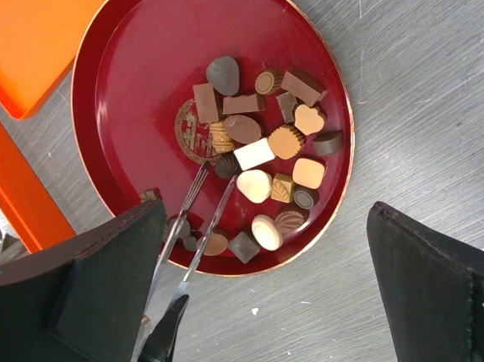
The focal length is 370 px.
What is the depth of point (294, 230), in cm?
36.3
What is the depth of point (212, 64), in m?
0.33
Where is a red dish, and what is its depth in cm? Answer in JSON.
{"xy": [193, 12], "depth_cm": 33.8}
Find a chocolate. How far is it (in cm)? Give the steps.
Location: (243, 129)
Endpoints: (242, 115), (242, 143)
Size in pixels = 143 − 115 = 28 px
Actual size ≈ 2.6 cm
Distance = focal length × actual size / size in pixels = 370 × 2.6 / 28 = 34.4 cm
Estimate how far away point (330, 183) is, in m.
0.34
